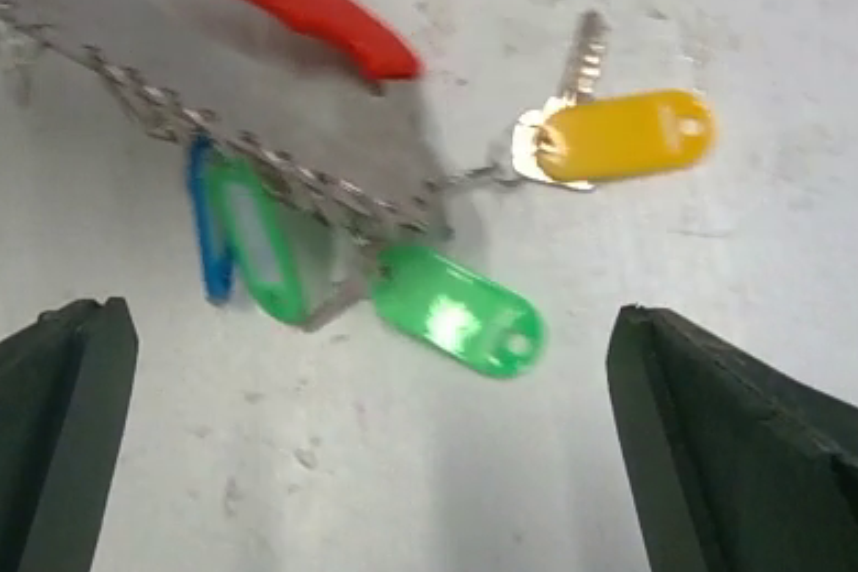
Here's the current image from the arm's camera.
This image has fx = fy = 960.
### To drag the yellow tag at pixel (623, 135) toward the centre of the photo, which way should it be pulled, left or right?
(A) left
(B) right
A

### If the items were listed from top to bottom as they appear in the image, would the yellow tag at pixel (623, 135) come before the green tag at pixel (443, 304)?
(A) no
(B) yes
B

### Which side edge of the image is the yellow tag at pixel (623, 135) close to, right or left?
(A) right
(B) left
A

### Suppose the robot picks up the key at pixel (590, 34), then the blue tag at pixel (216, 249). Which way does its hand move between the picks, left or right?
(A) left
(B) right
A

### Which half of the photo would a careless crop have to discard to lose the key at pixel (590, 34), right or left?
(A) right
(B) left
A

